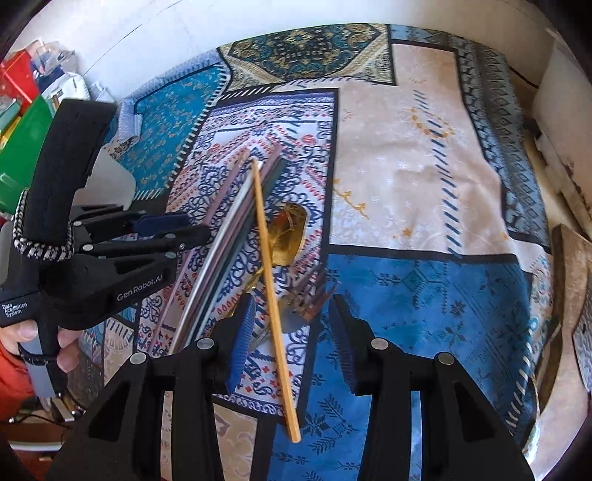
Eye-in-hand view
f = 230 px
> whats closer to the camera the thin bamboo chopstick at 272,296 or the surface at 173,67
the thin bamboo chopstick at 272,296
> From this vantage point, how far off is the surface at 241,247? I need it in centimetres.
18.2 centimetres
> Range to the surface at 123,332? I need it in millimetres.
184 millimetres
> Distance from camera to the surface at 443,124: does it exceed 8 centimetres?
yes
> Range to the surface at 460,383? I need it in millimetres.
49 millimetres
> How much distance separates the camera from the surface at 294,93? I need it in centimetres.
23.3 centimetres
